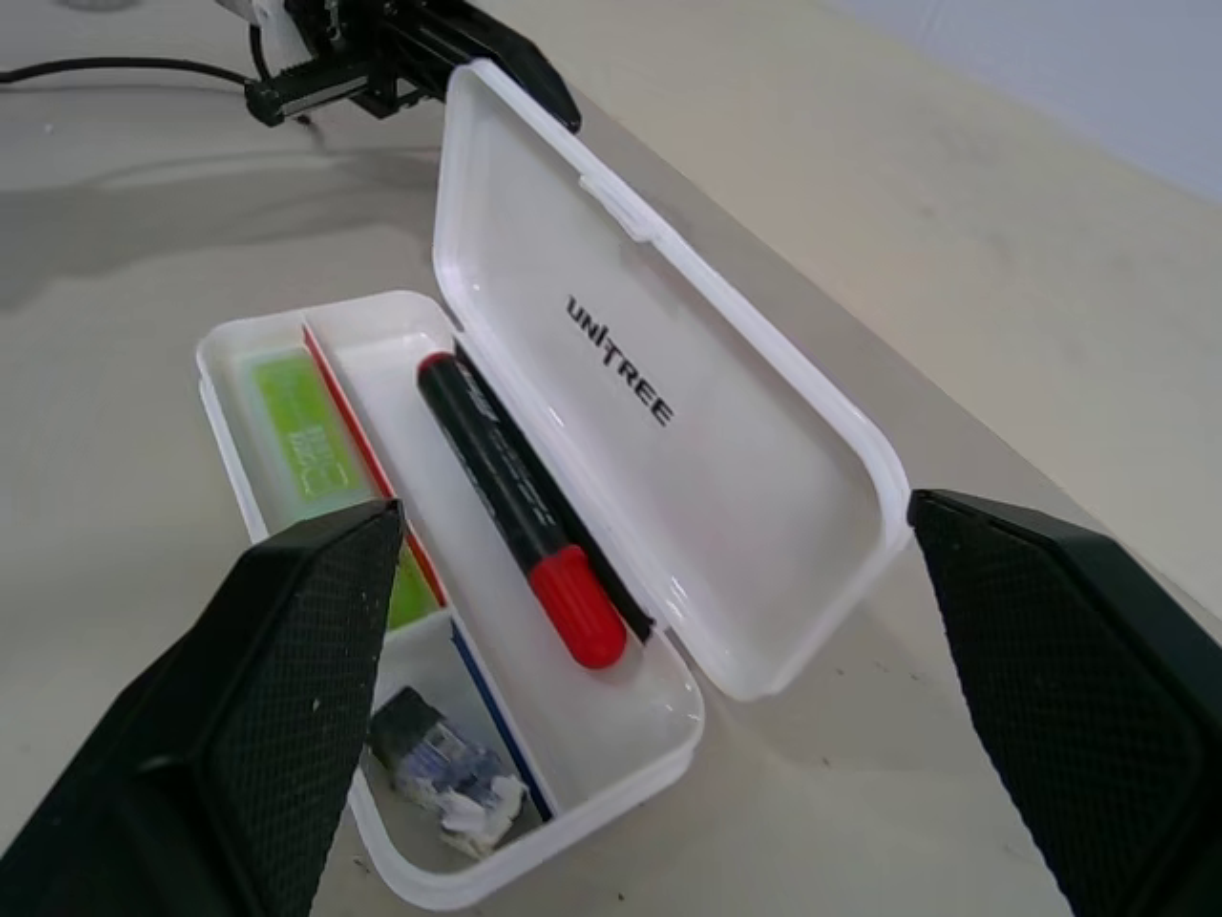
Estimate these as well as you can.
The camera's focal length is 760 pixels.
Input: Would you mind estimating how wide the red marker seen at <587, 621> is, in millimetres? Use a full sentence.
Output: The red marker seen at <587, 621> is roughly 16 millimetres across.
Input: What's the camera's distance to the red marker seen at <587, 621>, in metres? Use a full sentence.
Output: The red marker seen at <587, 621> has a depth from the camera of 0.21 metres.
